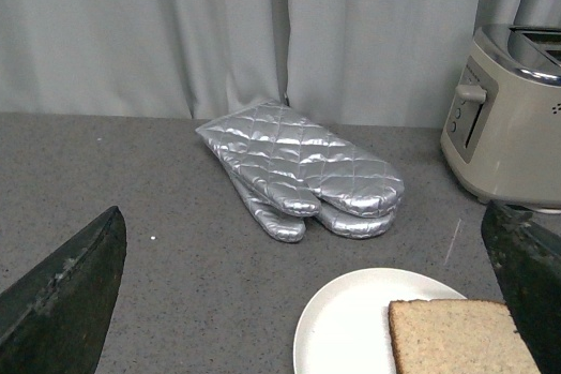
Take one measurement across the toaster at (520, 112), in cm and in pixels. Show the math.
True span: about 21.9 cm
Opposite edges: (520, 27), (520, 204)
Span in pixels = 204 - 27 = 177 px
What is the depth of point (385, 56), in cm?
62.5
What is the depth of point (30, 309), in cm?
6.6
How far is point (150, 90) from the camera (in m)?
0.67
